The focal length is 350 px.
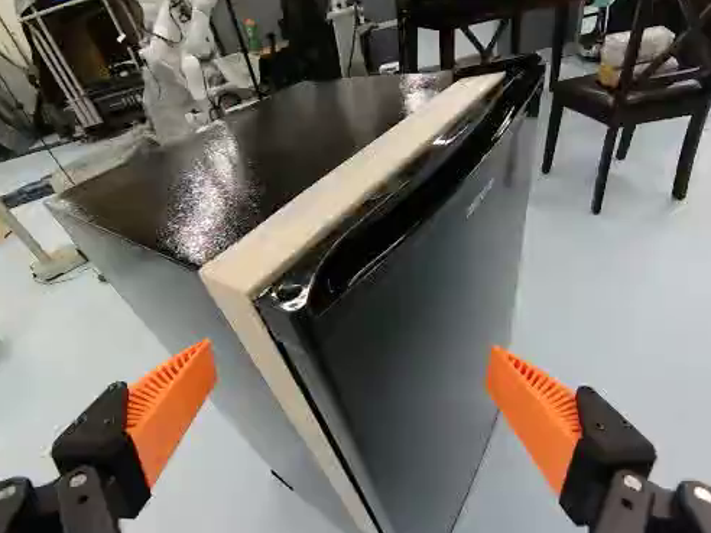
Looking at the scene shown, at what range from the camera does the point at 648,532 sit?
9.6 cm

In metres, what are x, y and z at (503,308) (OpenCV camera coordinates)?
(0.256, 0.073, 0.591)

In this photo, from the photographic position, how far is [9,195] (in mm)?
3880

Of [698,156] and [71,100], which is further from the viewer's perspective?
[71,100]

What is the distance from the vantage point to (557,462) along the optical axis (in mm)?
120

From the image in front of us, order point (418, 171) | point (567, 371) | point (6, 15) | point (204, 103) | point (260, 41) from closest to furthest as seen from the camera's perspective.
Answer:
point (418, 171), point (567, 371), point (204, 103), point (260, 41), point (6, 15)

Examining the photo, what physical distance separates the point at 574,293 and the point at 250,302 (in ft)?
4.17

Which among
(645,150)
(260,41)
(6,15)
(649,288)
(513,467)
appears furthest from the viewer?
(6,15)

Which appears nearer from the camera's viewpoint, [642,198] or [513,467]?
[513,467]

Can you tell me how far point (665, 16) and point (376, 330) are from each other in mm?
3408

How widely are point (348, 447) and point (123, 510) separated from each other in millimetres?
195

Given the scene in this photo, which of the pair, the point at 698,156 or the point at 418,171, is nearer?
the point at 418,171

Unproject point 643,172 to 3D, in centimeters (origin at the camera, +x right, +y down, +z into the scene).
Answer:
(139.9, -45.4, 166.0)

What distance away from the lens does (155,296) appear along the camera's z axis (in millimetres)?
342

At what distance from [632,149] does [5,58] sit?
8.97 metres

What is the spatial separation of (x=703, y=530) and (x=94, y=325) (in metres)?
2.01

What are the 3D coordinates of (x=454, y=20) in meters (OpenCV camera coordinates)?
(0.536, -1.325, 1.881)

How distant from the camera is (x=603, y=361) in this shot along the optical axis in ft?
3.14

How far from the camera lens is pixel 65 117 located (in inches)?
206.91

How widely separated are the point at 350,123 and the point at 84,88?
602.2cm

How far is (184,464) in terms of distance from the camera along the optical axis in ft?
3.18

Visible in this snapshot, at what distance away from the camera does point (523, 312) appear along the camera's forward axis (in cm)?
114.6

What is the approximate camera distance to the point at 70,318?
5.532 feet
